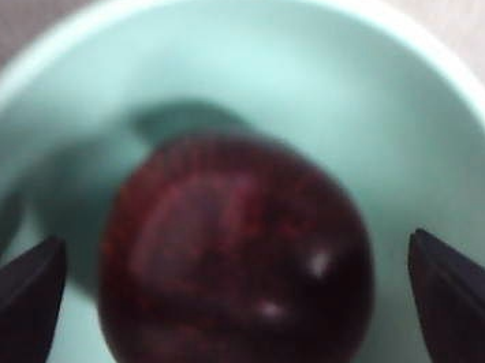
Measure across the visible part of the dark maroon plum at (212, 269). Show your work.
Physical size ≈ 5.6 cm
Opposite edges: (103, 235), (369, 318)
Apparent size = sqrt((369 - 103)^2 + (318 - 235)^2) = 279 px
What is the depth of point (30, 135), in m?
0.137
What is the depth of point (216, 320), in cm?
11.2
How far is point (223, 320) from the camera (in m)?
0.112
